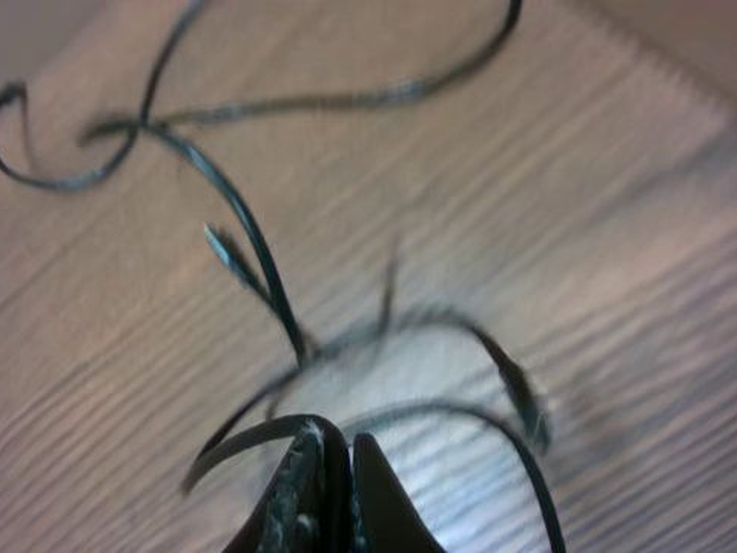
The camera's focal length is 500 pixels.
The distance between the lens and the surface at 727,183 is 20 centimeters.
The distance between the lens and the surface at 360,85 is 28 centimeters.
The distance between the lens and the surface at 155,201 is 31 centimeters.
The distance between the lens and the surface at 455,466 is 21 centimeters.
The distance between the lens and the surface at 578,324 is 21 centimeters.
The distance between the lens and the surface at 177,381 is 27 centimeters.
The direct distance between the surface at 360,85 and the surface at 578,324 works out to 17 centimeters.
